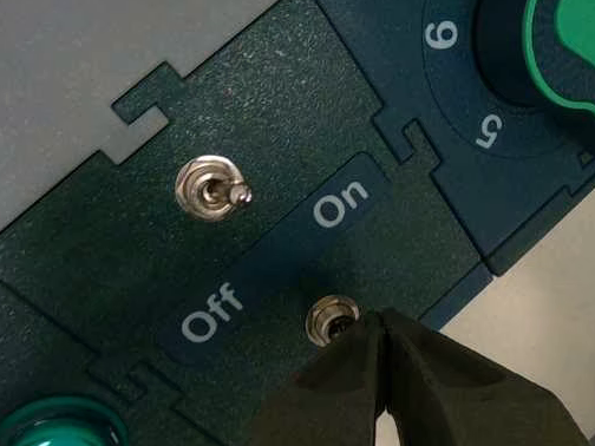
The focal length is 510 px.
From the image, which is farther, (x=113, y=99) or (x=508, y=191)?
(x=508, y=191)

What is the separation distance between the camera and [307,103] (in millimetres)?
137

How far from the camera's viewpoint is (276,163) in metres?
0.139

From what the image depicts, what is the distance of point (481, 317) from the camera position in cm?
28.4

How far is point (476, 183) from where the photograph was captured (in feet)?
0.522

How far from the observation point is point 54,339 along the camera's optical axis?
132 millimetres

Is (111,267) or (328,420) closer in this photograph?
(328,420)

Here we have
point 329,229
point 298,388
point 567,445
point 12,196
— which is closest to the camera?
point 567,445

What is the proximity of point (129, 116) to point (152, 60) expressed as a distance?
0.014 meters

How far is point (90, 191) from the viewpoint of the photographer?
12.6 cm

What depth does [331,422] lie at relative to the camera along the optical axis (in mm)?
77

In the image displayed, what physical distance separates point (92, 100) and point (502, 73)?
108 mm

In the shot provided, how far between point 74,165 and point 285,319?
0.069m

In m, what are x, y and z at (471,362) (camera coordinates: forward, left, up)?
(0.095, -0.034, -0.027)

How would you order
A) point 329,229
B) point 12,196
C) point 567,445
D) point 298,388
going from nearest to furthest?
point 567,445 < point 298,388 < point 12,196 < point 329,229

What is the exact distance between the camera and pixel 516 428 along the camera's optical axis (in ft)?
0.234

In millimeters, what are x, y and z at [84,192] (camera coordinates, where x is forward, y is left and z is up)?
(126, 50, 7)

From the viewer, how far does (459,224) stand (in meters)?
0.161

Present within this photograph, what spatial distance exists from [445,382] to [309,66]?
8.7 centimetres

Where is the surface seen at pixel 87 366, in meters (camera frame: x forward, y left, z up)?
(0.136, 0.054, -0.037)

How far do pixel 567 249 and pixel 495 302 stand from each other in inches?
2.19

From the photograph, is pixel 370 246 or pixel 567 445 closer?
pixel 567 445

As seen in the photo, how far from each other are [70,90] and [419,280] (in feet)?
0.362
